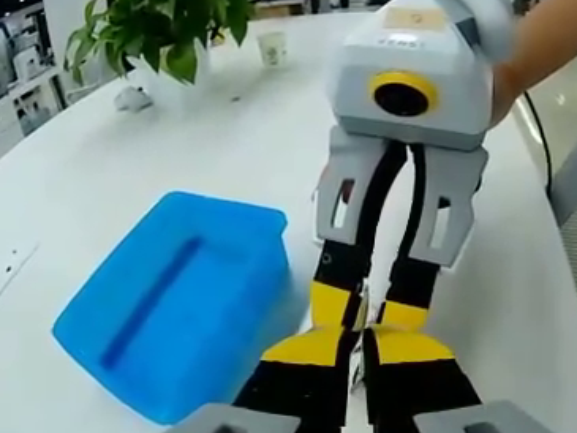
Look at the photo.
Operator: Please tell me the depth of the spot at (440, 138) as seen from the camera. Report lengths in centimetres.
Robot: About 14.4 centimetres.
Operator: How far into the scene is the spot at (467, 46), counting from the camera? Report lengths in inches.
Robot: About 4.0 inches.
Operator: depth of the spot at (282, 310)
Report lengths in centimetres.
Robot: About 24.4 centimetres.
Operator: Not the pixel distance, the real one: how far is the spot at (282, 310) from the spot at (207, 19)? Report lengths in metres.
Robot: About 0.508 metres.
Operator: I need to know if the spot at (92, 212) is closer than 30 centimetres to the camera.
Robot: Nope.
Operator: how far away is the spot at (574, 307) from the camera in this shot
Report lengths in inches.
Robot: About 6.9 inches.
